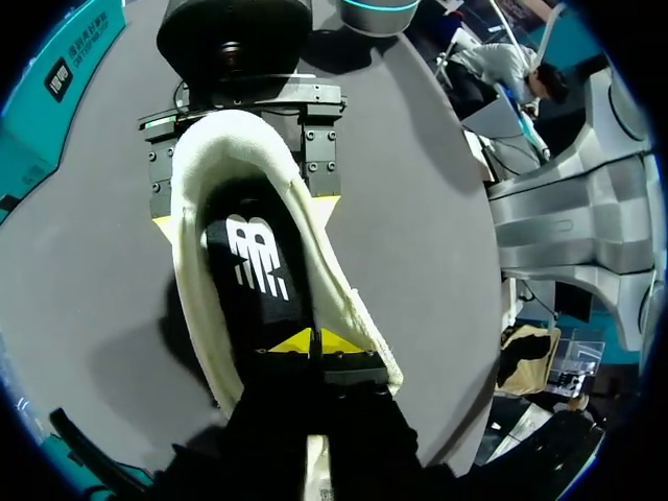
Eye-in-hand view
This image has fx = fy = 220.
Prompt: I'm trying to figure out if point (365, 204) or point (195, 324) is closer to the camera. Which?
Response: point (195, 324)

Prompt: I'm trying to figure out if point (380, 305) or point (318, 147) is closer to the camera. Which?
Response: point (318, 147)

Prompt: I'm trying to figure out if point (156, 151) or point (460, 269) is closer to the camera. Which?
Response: point (156, 151)

